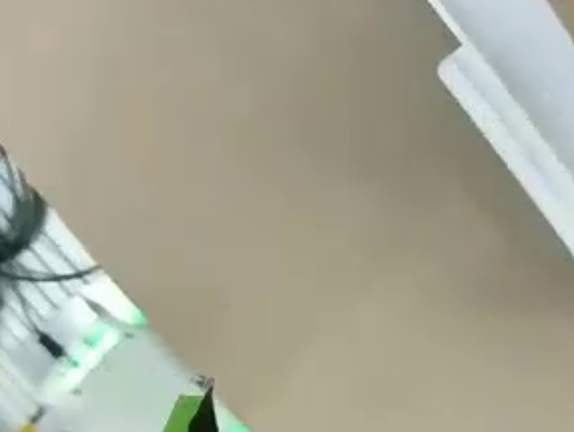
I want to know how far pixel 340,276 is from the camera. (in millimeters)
roughly 384 mm
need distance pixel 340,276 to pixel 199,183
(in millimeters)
roughly 90 mm
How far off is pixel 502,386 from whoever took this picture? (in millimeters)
roughly 378 mm
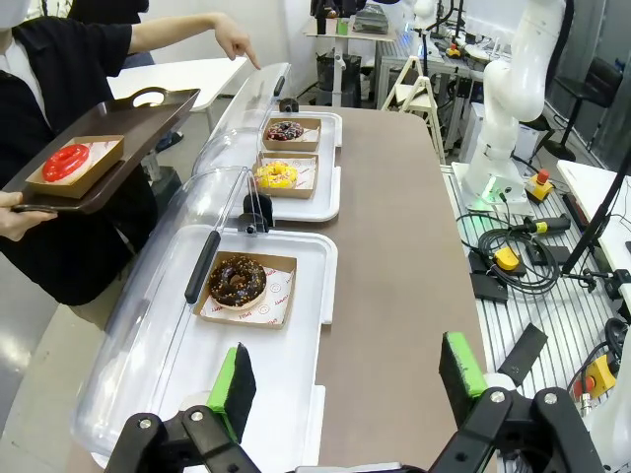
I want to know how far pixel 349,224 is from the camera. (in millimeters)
roughly 752 mm
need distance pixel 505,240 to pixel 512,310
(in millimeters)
roughly 217 mm
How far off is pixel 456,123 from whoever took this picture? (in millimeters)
roughly 2369 mm
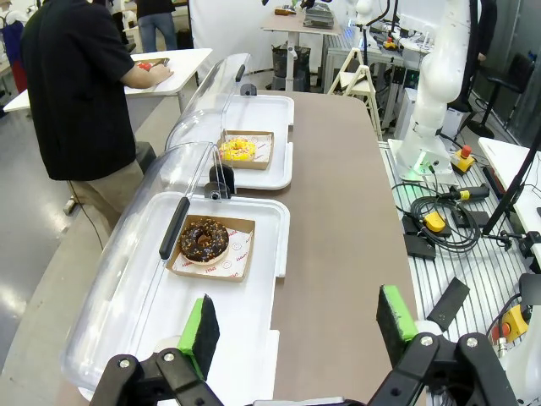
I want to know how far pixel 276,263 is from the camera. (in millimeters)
roughly 562 mm
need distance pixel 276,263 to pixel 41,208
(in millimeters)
roughly 2043 mm
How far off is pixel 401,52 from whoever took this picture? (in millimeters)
roughly 2052 mm
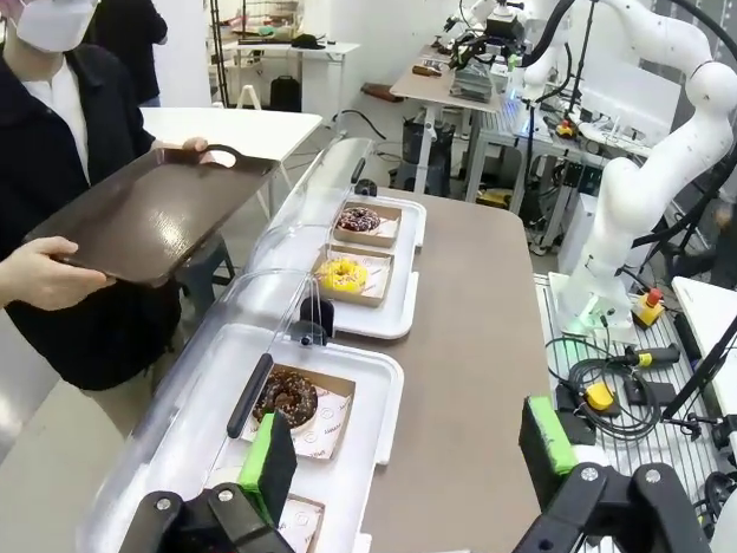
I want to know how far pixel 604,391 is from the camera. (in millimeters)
roughly 827 mm
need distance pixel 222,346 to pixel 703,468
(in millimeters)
roughly 1046 mm
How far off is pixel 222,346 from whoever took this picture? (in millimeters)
roughly 624 mm
